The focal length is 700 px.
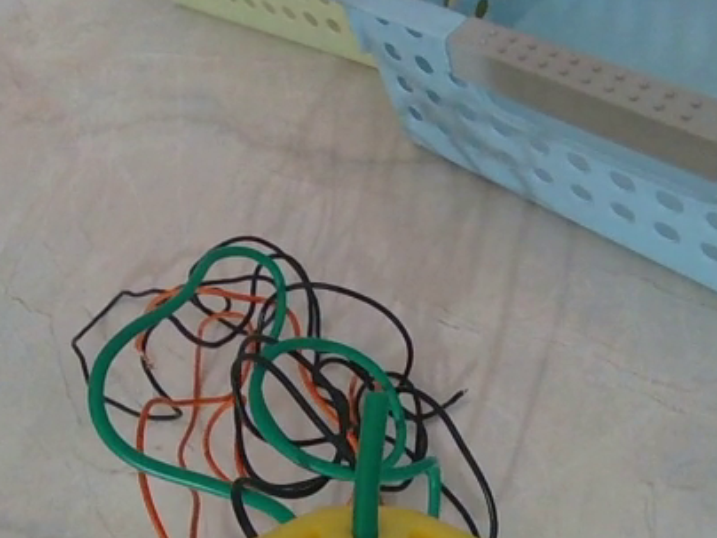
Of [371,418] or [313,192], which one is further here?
[313,192]

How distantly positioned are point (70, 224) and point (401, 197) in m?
0.161

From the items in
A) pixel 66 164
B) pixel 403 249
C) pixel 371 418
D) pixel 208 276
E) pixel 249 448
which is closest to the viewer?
pixel 371 418

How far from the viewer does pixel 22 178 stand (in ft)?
1.179

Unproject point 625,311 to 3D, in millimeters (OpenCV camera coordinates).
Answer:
(85, 14, 222)

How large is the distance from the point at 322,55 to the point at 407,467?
21.8cm

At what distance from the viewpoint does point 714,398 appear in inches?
7.84

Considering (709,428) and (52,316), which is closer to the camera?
(709,428)

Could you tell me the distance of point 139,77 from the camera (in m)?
0.380

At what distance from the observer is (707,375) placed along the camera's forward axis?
8.01 inches

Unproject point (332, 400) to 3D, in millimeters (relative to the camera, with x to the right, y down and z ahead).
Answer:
(-9, 44, 231)

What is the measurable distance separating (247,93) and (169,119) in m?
0.042

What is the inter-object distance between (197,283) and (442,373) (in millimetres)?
103

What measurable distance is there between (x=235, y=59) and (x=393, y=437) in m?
0.230

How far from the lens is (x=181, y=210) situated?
310mm

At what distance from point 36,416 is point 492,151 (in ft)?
0.654

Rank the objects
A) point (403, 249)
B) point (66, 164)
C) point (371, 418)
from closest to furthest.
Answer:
point (371, 418) < point (403, 249) < point (66, 164)

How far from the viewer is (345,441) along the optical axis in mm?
221

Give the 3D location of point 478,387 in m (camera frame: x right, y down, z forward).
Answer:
(0.038, 0.038, 0.222)

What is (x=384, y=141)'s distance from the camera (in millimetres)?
297

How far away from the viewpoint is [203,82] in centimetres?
36.0

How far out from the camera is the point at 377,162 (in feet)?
0.955

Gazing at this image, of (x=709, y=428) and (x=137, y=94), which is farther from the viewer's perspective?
(x=137, y=94)
